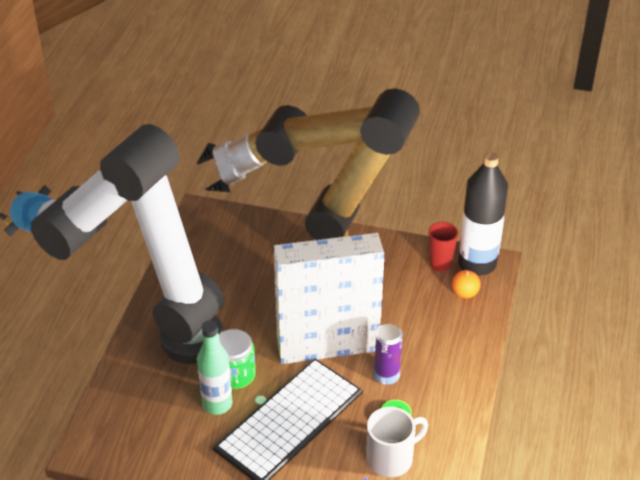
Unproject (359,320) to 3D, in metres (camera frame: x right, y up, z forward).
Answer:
(0.080, -0.164, 2.397)

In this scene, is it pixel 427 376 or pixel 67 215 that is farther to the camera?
pixel 427 376

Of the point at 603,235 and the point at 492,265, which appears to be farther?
the point at 603,235

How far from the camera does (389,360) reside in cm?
235.3

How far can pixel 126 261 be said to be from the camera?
3.596 m

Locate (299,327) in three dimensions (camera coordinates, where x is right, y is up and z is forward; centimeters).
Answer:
(-4.1, -17.7, 238.0)

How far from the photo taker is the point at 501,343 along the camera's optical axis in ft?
8.171

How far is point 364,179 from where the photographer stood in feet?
7.796

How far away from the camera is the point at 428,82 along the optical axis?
4253 millimetres

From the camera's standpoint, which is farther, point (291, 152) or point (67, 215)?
point (291, 152)

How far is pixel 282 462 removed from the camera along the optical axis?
2.255 metres

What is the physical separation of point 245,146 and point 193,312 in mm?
386

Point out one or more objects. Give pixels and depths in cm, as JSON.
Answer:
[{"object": "jar", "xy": [239, 356], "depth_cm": 233.6}, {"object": "mug", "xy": [391, 432], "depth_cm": 229.1}]

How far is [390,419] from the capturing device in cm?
226.3

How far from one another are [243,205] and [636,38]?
88.88 inches

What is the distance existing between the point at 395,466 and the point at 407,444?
60 mm

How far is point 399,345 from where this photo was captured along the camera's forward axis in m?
2.336

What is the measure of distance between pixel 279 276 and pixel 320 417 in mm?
298
